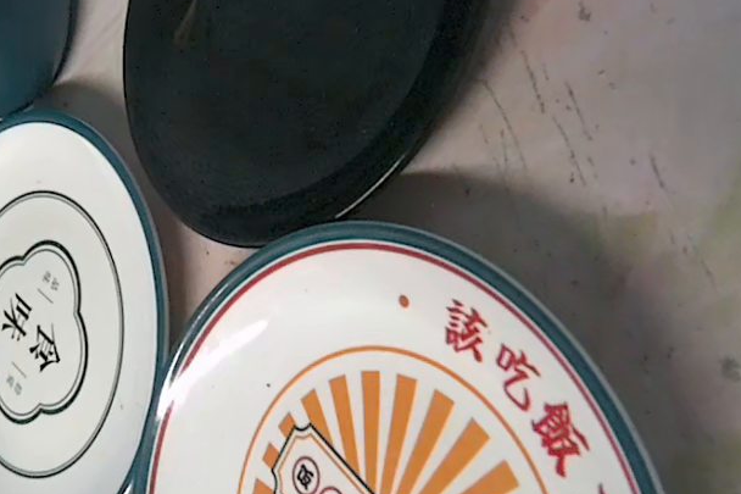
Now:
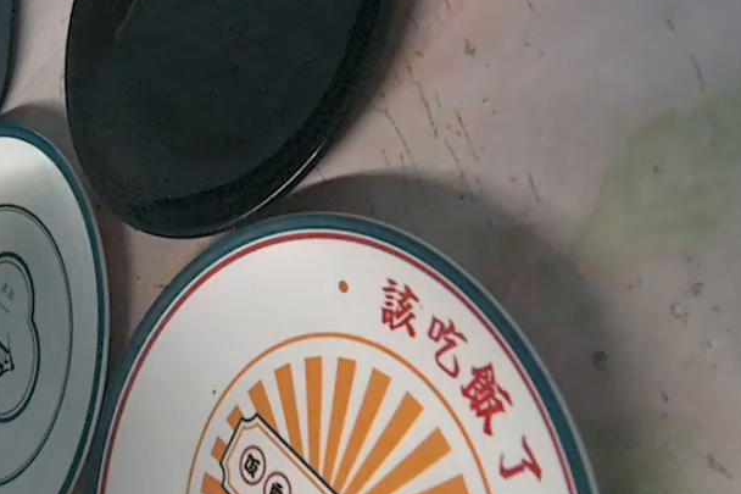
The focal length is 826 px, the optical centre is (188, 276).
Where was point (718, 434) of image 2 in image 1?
out of view
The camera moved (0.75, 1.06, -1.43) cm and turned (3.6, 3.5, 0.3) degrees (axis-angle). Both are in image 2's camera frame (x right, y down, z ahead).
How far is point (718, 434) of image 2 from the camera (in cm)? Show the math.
In image 1: out of view, so can't triangulate
Estimated depth ≈ 18.1 cm
